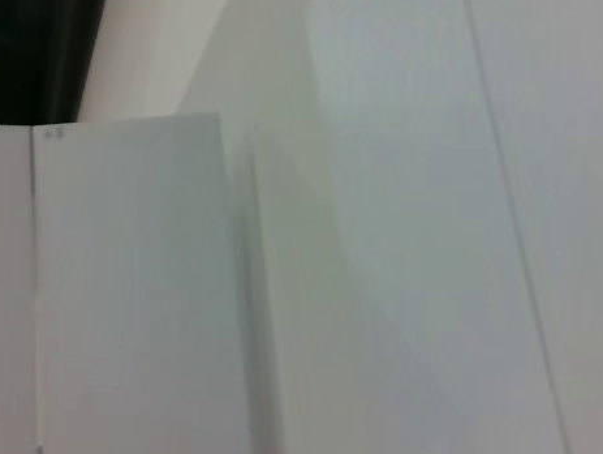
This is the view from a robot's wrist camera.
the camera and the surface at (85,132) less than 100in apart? Yes
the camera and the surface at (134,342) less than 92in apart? Yes
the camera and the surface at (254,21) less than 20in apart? No
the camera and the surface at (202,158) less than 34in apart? No
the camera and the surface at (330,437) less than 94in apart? Yes
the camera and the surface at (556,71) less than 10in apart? No
